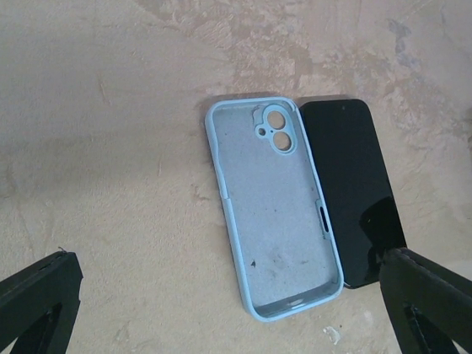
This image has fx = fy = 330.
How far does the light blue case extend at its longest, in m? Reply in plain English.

About 0.153 meters, I think.

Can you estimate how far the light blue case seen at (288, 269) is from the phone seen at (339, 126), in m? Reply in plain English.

It's about 0.123 meters.

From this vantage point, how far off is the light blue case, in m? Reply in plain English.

Maybe 0.230 meters.

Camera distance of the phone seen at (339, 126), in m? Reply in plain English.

I'd say 0.272 meters.

